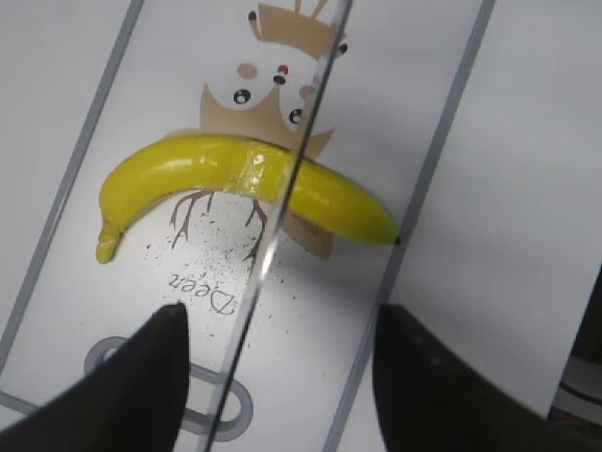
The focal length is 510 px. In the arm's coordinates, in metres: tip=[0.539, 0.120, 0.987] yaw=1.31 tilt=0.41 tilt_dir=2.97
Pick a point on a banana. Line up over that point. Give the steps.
Banana: pixel (239, 165)
Where the gripper would land: (288, 275)
Offset right in the image ~ -0.029 m
Offset up in the image ~ 0.066 m
Image right, in the arm's axes = (cos(yaw), sin(yaw)) = (cos(1.31), sin(1.31)) = (0.258, 0.966)
Image up, in the arm's axes = (-sin(yaw), cos(yaw)) = (-0.966, 0.258)
Move = offset right * image right + offset up * image up = -0.029 * (0.258, 0.966) + 0.066 * (-0.966, 0.258) = (-0.071, -0.011) m
Target = tip + move = (0.539, 0.120) + (-0.071, -0.011) = (0.468, 0.109) m
Distance to move = sqrt((-0.071)**2 + (-0.011)**2) = 0.072 m
Already lined up (within 0.02 m)? 0.072 >= 0.02, so no
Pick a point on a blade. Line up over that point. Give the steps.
Blade: pixel (269, 240)
Where the gripper would land: (288, 275)
Offset right in the image ~ -0.012 m
Offset up in the image ~ 0.023 m
Image right, in the arm's axes = (cos(yaw), sin(yaw)) = (cos(1.31), sin(1.31)) = (0.258, 0.966)
Image up, in the arm's axes = (-sin(yaw), cos(yaw)) = (-0.966, 0.258)
Move = offset right * image right + offset up * image up = -0.012 * (0.258, 0.966) + 0.023 * (-0.966, 0.258) = (-0.025, -0.006) m
Target = tip + move = (0.539, 0.120) + (-0.025, -0.006) = (0.514, 0.114) m
Distance to move = sqrt((-0.025)**2 + (-0.006)**2) = 0.026 m
Already lined up (within 0.02 m)? 0.026 >= 0.02, so no
